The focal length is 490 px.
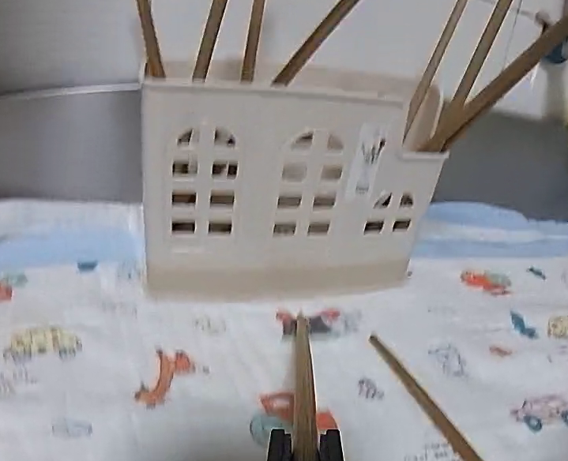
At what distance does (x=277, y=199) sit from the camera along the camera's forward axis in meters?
0.287

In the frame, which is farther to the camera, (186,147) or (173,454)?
(186,147)

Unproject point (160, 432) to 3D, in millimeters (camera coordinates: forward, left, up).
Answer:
(220, 62, -98)

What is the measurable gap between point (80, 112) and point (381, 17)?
254 mm

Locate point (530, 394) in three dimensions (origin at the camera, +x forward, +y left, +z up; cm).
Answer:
(26.9, -15.8, -9.9)

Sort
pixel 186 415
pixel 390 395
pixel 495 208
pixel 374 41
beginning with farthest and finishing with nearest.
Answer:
pixel 495 208 → pixel 374 41 → pixel 390 395 → pixel 186 415

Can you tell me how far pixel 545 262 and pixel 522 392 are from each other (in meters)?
0.200

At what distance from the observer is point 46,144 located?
337 mm

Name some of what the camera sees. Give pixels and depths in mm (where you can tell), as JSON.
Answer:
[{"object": "wooden chopstick", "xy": [303, 395]}, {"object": "cream house-shaped utensil holder", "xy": [278, 198], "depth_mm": 288}]

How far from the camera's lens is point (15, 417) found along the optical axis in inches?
8.35

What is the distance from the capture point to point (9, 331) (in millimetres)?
264

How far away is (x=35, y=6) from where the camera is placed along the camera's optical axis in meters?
0.308

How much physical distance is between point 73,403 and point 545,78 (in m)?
0.519

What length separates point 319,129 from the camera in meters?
0.268

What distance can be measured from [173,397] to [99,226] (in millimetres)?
170

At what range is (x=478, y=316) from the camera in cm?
33.4

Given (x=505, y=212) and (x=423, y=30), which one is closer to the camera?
(x=423, y=30)

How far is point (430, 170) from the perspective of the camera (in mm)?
308
